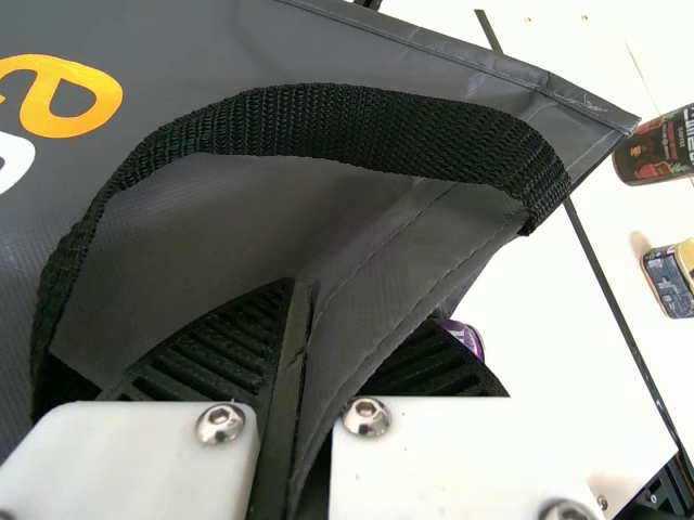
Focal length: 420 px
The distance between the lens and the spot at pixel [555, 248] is 49.2 cm.
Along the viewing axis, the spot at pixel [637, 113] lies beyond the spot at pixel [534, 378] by 21.1 cm.
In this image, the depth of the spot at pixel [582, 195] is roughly 53.6 cm.
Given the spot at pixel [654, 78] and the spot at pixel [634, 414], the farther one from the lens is the spot at pixel [654, 78].
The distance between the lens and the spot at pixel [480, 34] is 53.6 cm.
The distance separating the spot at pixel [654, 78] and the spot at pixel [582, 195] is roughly 30.5 cm.
